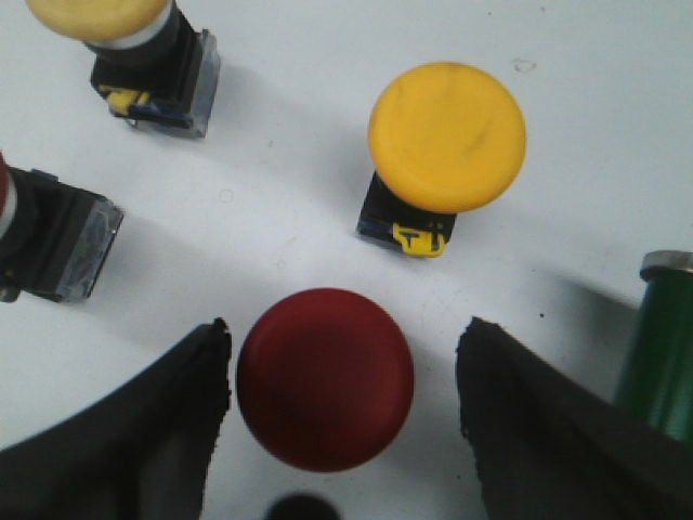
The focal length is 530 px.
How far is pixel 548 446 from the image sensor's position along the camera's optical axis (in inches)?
3.18

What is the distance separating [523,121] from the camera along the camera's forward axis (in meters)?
0.131

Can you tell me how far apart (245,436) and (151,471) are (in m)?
0.107

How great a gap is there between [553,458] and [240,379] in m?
0.065

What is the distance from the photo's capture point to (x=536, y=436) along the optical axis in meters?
0.085

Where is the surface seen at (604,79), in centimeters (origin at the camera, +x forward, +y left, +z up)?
(21.4, -10.3, 6.3)

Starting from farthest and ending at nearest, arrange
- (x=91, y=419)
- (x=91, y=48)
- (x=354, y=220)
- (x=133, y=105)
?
(x=354, y=220) → (x=133, y=105) → (x=91, y=48) → (x=91, y=419)

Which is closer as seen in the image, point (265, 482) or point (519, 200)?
point (265, 482)

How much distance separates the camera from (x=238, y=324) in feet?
0.619

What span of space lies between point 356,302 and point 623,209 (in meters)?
0.136

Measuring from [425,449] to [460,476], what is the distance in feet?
0.049

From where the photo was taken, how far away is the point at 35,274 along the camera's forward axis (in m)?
0.156

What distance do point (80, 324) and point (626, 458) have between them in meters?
0.176

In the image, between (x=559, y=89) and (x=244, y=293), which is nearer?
(x=244, y=293)

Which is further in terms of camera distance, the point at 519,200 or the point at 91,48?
the point at 519,200

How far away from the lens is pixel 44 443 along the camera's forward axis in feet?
0.231

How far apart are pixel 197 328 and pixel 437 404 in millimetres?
105

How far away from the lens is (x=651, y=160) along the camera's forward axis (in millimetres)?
208

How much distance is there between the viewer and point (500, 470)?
97mm

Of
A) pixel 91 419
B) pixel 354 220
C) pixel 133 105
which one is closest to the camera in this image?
pixel 91 419

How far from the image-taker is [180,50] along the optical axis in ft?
0.555

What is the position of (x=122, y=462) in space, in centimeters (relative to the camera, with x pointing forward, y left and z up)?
(7.1, 3.0, -3.0)

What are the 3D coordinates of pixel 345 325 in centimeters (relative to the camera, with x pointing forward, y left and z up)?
(11.6, 0.0, -2.0)
